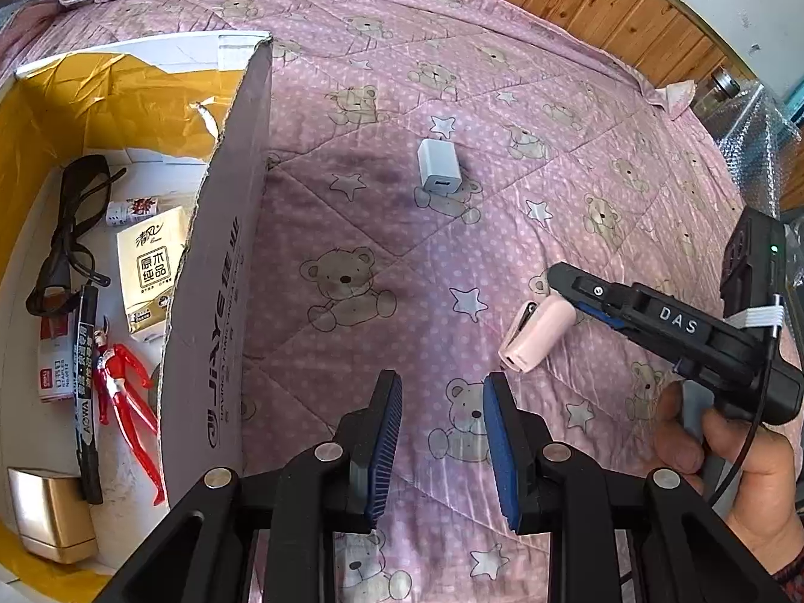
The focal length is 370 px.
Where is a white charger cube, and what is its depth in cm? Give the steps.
Position in the image: (437, 167)
Edges: (419, 169), (459, 163)
Span in the image = √((459 - 419)² + (169 - 163)²) = 40 px
Real span ≈ 3.4 cm
Depth = focal length · real span / span in the image = 370 · 3.4 / 40 = 31.4 cm
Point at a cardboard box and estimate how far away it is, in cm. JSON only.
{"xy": [223, 263], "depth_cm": 14.1}
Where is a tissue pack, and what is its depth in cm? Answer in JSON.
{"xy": [152, 270], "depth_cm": 17.4}
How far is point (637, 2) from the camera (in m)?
0.442
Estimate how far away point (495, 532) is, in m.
0.207
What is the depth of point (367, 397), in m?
0.219
